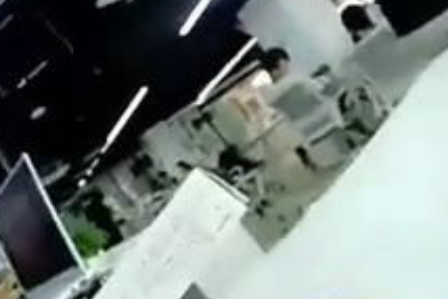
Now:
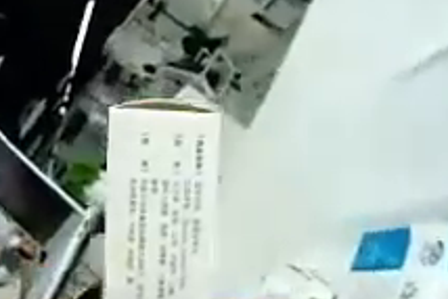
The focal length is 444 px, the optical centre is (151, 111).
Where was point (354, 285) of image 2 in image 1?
out of view
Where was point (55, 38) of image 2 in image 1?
[99, 111]
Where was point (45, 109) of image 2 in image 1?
[65, 175]
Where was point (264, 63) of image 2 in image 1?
[293, 199]
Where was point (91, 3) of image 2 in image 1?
[143, 89]
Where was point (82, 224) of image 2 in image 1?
[78, 282]
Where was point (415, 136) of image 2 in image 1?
out of view
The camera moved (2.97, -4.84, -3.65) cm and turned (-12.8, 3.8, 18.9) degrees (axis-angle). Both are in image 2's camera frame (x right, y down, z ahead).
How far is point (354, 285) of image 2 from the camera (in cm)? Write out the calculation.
Same point in image 1: out of view, so can't triangulate
Depth: about 23.1 cm
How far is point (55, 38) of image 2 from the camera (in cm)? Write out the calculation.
Same point in image 1: (99, 111)
Lens distortion: small
Without the rotation = (99, 111) rotated by (12.8, -3.8, -18.9) degrees = (54, 34)
Parallax in y = 34 - 38 = -4 px, too small to triangulate
Depth: about 542.1 cm
